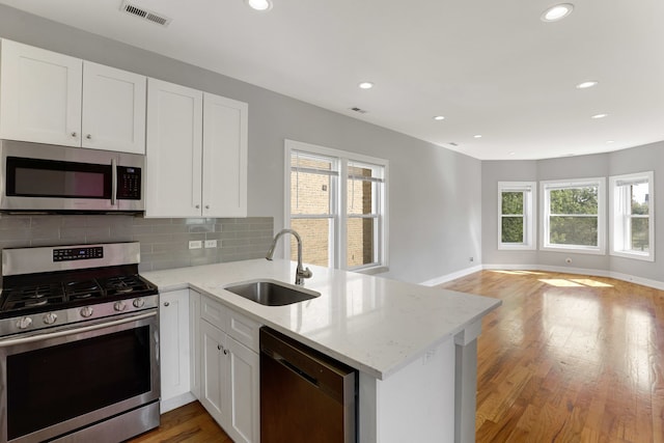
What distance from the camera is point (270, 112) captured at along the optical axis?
3.36 meters

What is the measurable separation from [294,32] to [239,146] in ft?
3.24

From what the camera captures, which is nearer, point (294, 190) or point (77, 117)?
point (77, 117)

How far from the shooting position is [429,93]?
3463 millimetres

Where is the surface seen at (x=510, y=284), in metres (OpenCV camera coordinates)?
(3.46, 1.22, 6.15)

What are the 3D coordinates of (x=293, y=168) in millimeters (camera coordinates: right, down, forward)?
(-447, -608, 3652)

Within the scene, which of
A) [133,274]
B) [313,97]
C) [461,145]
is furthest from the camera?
[461,145]

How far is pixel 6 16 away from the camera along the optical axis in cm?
203

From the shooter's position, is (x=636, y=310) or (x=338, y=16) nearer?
(x=338, y=16)

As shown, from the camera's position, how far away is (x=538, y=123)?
4621 millimetres

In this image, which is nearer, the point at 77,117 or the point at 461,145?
the point at 77,117

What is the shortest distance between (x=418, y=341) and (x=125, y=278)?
2.08 m

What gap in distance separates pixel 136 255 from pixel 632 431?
364 centimetres

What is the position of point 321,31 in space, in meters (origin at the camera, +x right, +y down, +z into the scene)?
(-0.08, -1.36, 2.28)

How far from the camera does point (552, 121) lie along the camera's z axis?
4.51 m

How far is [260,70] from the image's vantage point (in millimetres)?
2887

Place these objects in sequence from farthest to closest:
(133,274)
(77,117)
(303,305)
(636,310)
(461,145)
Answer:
1. (461,145)
2. (636,310)
3. (133,274)
4. (77,117)
5. (303,305)

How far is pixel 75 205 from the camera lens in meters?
1.94

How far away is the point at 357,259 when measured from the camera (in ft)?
14.9

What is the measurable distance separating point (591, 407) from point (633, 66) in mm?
2843

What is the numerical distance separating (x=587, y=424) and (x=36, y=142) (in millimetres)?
3900

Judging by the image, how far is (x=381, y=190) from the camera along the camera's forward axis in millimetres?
4824

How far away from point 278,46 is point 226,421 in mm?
2616
